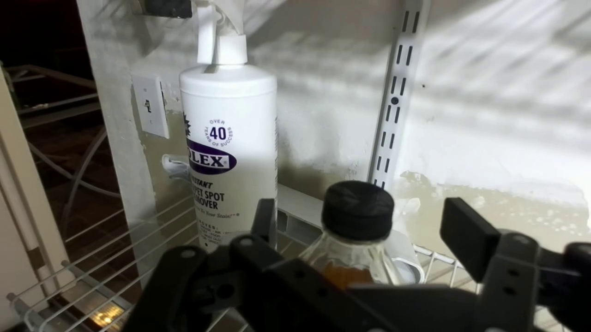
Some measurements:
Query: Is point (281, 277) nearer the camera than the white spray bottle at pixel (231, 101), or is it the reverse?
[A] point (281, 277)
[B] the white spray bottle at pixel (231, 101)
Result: [A] point (281, 277)
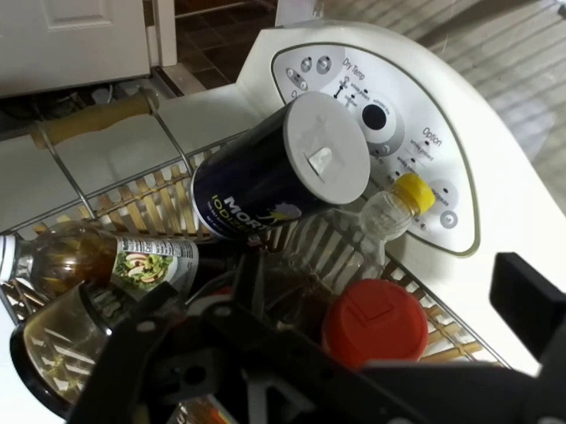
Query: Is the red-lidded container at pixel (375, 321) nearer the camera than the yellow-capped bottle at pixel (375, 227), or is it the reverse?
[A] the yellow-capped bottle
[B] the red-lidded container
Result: [B] the red-lidded container
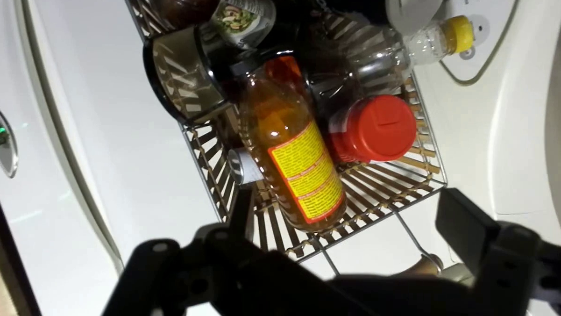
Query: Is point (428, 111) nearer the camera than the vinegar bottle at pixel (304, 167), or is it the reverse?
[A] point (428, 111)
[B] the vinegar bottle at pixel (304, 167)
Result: [B] the vinegar bottle at pixel (304, 167)
